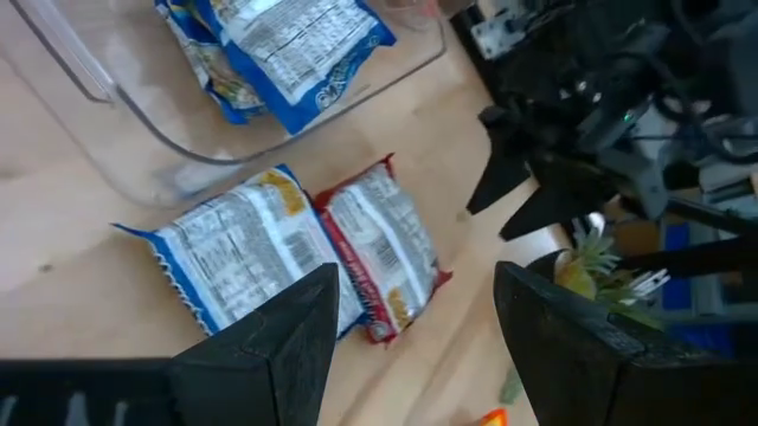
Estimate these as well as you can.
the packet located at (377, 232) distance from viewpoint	30 cm
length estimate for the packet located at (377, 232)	12 cm
